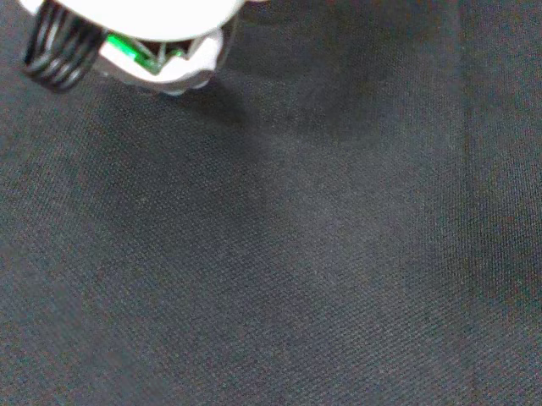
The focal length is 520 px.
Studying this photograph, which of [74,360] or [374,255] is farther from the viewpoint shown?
[374,255]

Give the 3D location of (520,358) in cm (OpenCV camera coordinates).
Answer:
(5.2, 3.3, 11.1)

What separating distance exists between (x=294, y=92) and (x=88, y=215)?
0.058 meters

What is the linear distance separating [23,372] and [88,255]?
24 mm

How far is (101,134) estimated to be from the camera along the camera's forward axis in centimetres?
11.6

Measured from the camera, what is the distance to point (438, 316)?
4.39 inches

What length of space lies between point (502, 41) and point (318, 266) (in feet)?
0.306

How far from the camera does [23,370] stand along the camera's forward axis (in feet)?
0.304

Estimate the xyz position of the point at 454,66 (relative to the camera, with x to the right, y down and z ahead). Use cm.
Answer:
(5.0, -3.8, 14.5)

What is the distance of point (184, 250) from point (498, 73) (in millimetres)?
102

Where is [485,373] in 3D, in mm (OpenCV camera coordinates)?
(44, 35, 108)

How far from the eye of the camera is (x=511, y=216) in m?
0.126

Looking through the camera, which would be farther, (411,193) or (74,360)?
(411,193)

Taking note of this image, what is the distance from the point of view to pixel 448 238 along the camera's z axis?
0.121 m

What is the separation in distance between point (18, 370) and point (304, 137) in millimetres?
77

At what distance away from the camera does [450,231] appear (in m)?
0.121

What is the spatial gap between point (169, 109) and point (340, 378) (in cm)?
7.1

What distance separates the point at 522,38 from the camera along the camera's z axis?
0.155 meters

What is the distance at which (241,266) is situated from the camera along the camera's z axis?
10.9cm

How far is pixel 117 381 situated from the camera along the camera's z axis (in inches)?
3.73
